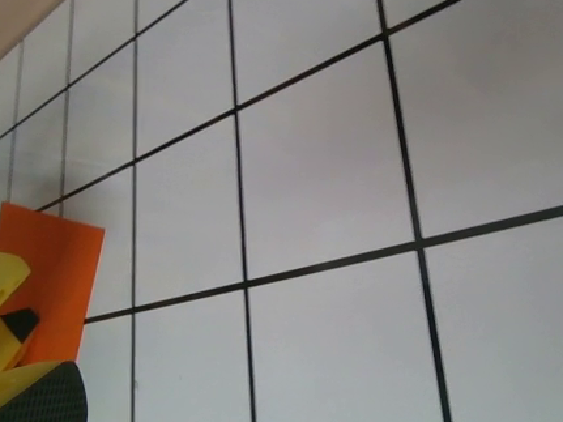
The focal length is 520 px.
Checking the point at column 197, row 244 against the point at column 423, row 16, the farther from the camera turns out to be the point at column 197, row 244.
In camera coordinates, the point at column 227, row 335 has a depth of 271 mm.
Along the camera's viewing axis, the point at column 273, row 220 is 262 mm out.
The point at column 288, row 332 has a depth from the camera of 244 mm.
Between the point at column 201, row 22 and the point at column 259, row 311, the one lying at greater depth is the point at column 201, row 22.
distance from the point at column 201, row 22 to the point at column 227, row 335 is roughly 196 mm
